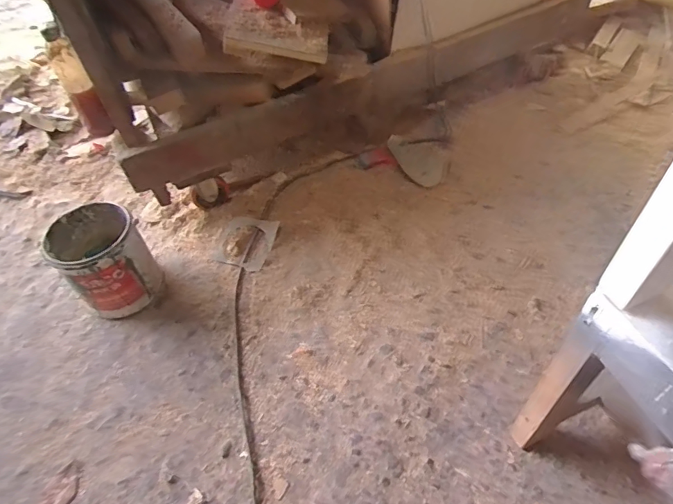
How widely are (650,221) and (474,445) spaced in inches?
22.74

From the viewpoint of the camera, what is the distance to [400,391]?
89.2 cm

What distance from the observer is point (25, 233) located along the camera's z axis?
1327mm

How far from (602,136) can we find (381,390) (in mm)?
948

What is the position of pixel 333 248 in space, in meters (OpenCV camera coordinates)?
(-0.008, -0.009, 1.128)

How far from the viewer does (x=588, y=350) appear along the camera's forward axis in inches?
20.57

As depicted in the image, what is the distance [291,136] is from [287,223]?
0.247 metres

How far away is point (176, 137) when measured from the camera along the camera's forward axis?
1.077 metres

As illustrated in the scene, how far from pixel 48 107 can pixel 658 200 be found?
6.249ft

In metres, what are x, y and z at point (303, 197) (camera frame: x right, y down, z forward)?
(-0.086, -0.142, 1.204)

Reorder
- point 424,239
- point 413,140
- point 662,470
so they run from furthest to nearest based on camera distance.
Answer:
point 413,140, point 424,239, point 662,470

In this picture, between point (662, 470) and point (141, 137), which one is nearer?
point (662, 470)

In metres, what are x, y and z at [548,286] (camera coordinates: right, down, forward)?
(0.462, 0.076, 1.007)

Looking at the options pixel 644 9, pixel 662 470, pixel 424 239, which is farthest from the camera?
pixel 644 9

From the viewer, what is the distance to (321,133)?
131.1cm

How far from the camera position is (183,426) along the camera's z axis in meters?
0.908

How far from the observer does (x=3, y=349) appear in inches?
42.23

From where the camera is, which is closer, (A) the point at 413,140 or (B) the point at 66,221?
(B) the point at 66,221

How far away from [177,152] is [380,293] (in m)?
0.563

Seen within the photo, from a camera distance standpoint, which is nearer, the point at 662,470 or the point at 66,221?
the point at 662,470

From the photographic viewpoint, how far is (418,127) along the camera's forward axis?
1.336m

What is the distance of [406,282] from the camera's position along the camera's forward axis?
105.0cm

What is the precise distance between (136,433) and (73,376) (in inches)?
8.53
